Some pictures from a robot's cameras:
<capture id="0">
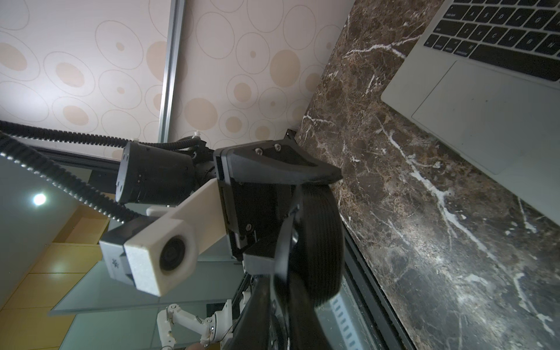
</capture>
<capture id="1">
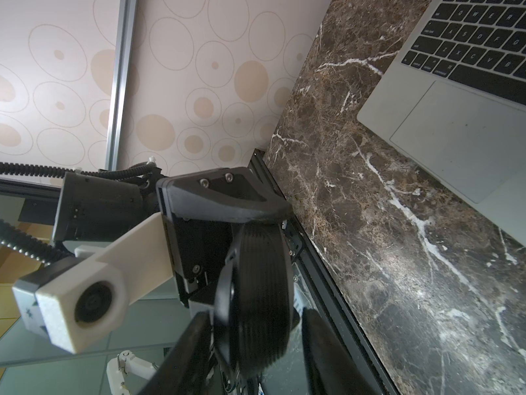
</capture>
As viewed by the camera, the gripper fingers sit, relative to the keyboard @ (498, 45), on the left.
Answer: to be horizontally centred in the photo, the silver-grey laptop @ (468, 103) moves left.
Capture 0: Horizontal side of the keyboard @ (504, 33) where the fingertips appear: left
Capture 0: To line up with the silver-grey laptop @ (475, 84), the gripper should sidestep right.
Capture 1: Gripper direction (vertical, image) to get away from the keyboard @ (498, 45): down.
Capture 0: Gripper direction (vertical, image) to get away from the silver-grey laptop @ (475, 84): down.
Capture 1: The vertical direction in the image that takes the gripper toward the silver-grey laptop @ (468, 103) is up.
